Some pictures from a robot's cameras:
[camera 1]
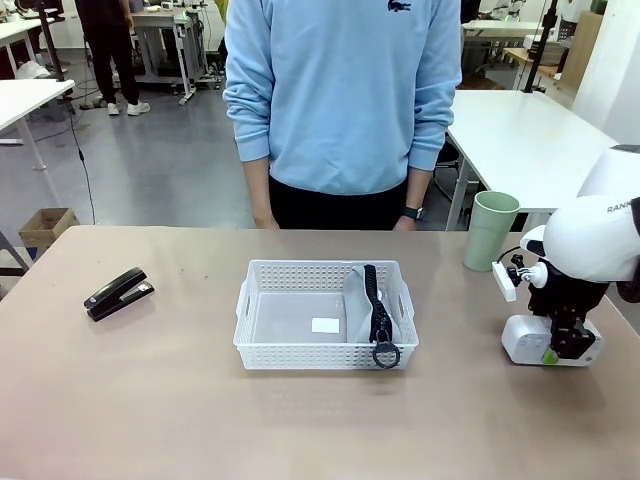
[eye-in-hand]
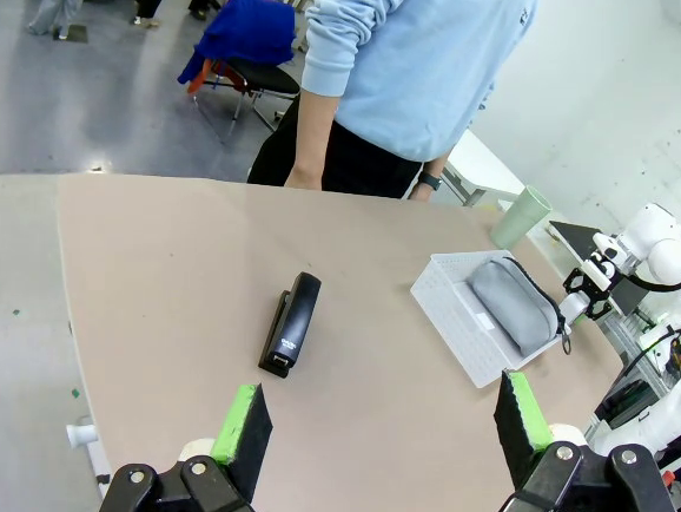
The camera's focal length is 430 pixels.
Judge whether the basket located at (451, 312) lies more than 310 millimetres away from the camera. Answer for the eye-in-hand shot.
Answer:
yes
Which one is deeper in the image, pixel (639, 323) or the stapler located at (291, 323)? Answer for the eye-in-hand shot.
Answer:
Of the stapler located at (291, 323) and pixel (639, 323), the more remote from the camera is pixel (639, 323).
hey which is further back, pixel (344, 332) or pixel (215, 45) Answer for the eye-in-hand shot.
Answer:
Comparing pixel (215, 45) and pixel (344, 332), the more distant object is pixel (215, 45).
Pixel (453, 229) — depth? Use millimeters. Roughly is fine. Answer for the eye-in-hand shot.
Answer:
From the lens, pixel (453, 229) is about 937 millimetres away.
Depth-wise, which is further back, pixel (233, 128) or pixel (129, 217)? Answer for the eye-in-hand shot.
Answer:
For pixel (233, 128) versus pixel (129, 217), the deeper object is pixel (233, 128).
